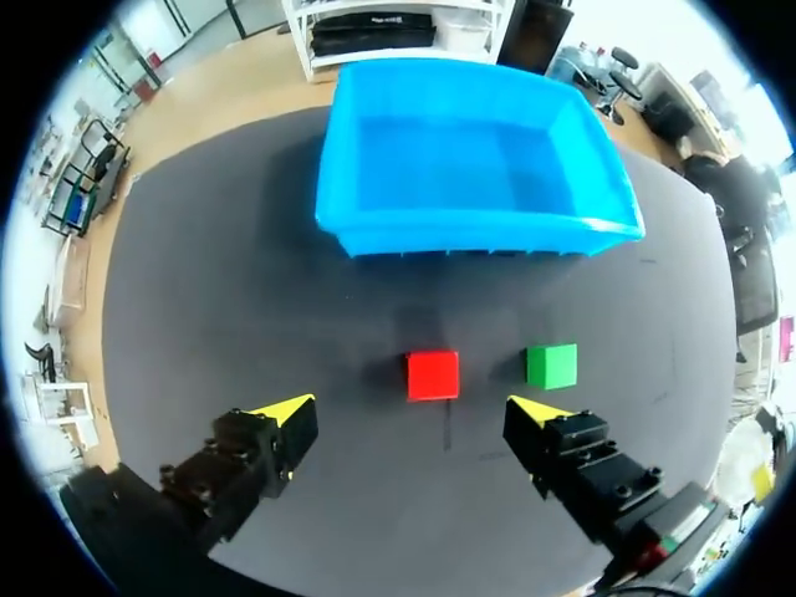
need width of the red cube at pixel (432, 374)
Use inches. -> About 1.3 inches
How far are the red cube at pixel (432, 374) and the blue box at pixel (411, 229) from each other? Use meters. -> About 0.087 meters
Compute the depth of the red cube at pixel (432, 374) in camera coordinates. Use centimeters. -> About 15.7 centimeters
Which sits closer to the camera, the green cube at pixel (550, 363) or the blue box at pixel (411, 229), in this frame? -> The blue box
